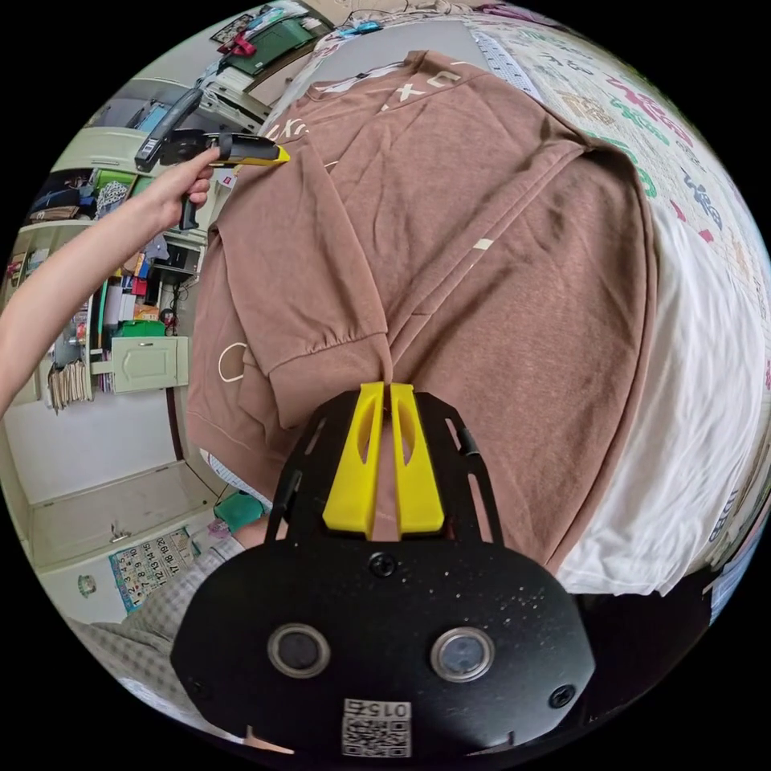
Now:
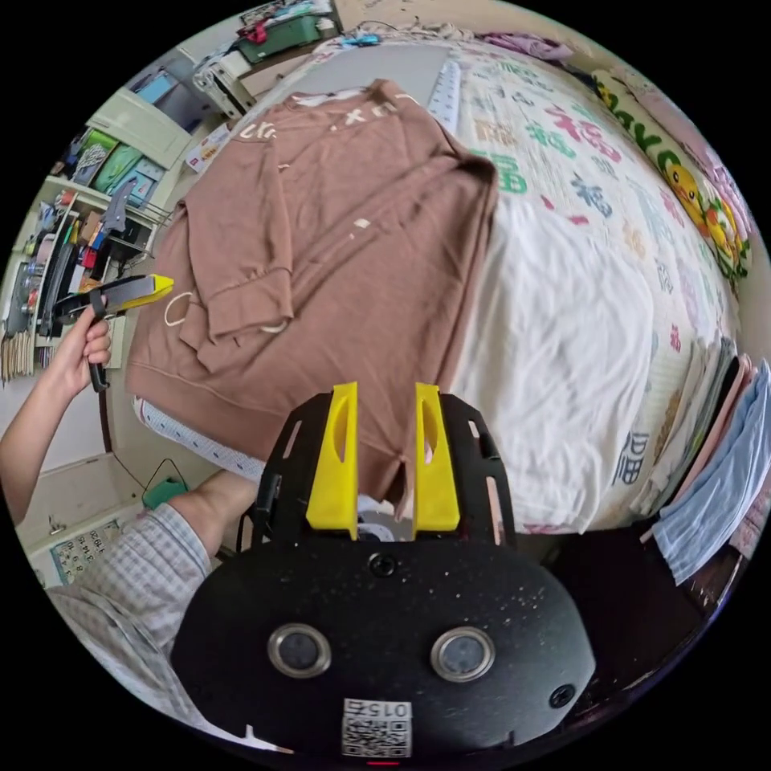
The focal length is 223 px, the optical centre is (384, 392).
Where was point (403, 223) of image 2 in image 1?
[544, 244]
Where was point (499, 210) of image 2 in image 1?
[660, 232]
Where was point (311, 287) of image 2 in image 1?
[418, 353]
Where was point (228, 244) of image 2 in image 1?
[279, 282]
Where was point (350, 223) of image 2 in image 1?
[466, 245]
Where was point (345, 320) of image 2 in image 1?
[476, 405]
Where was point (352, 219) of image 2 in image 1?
[467, 238]
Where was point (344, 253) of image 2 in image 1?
[465, 296]
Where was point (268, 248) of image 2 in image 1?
[338, 288]
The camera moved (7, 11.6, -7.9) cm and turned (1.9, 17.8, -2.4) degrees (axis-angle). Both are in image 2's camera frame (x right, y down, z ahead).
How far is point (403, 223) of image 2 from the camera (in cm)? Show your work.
Same point in image 1: (544, 244)
Lens distortion: too large to triangulate
Depth by eye ≈ 25.4 cm
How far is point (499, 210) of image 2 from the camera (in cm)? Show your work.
Same point in image 1: (660, 232)
Lens distortion: too large to triangulate
Depth by eye ≈ 22.2 cm
